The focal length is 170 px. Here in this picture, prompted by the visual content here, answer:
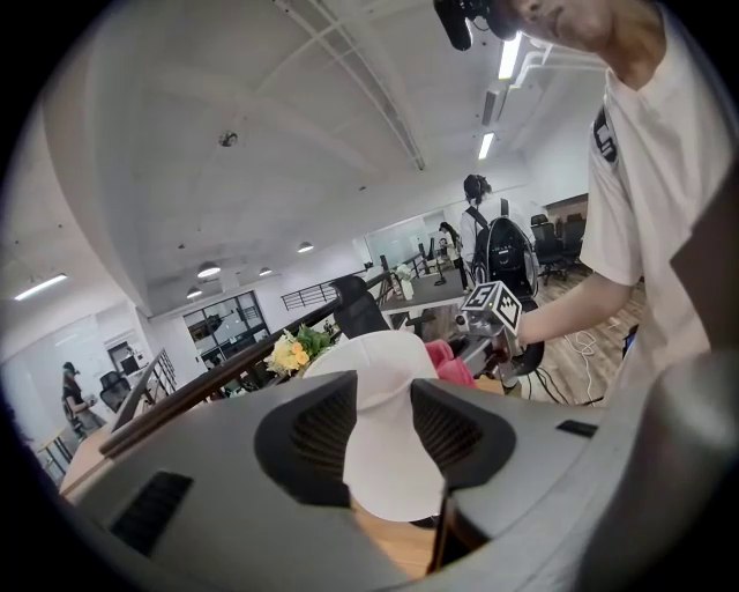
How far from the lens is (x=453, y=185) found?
13.285ft

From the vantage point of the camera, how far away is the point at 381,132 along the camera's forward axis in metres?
2.51

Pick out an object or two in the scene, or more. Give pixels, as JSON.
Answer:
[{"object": "shade", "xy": [387, 394]}]

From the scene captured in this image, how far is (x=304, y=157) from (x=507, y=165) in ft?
16.11

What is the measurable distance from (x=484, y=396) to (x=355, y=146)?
12.824ft

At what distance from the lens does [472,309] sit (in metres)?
0.27

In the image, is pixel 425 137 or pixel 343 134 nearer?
pixel 343 134

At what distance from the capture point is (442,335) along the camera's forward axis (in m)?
2.18

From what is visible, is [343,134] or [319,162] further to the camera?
[319,162]

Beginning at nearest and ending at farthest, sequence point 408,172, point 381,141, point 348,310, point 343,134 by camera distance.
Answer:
point 348,310, point 343,134, point 381,141, point 408,172

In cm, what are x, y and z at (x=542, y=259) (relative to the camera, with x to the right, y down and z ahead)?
(317.6, -61.0, 270.1)

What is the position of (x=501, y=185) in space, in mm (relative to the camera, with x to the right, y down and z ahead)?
(3125, -2749, 3609)

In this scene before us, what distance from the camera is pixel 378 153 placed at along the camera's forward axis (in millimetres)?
3140

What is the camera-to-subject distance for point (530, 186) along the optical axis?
332.6cm

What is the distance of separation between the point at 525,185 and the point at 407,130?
11.550ft

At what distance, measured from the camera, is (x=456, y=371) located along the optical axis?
7.47 inches

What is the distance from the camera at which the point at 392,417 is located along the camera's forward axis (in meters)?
0.12

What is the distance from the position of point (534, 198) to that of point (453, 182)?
224.7cm
